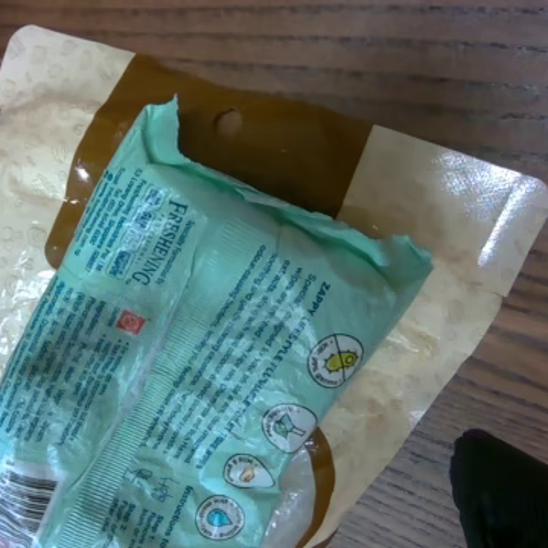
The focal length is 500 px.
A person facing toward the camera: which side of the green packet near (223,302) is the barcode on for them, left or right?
right
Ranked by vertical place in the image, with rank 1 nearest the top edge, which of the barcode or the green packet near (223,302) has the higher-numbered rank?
the barcode
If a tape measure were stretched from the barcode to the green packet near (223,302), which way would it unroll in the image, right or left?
right
